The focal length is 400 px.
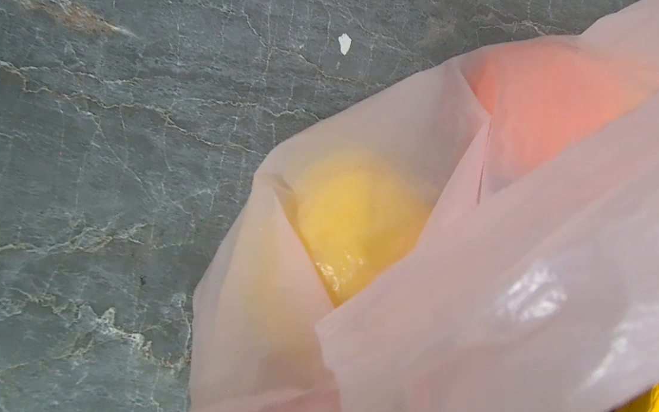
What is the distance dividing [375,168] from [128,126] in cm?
10.6

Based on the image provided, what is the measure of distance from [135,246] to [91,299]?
0.023 m

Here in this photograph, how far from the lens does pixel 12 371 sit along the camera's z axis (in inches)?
6.81

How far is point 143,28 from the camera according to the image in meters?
0.199

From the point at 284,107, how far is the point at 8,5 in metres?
0.120

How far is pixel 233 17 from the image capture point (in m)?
0.201

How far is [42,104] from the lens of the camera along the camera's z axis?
0.192 metres

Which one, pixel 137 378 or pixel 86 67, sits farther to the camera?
pixel 86 67

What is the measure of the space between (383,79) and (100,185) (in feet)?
0.425

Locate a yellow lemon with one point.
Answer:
[358, 221]

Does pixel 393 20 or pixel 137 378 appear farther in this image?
pixel 393 20

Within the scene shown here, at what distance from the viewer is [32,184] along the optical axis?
0.610 feet

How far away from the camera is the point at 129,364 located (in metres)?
0.173

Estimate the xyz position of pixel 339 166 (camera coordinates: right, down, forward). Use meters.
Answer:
(0.006, -0.017, 0.183)

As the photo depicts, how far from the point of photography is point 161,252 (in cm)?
18.1

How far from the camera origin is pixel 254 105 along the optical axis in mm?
193

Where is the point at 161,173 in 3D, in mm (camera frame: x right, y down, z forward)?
(-68, -13, 187)
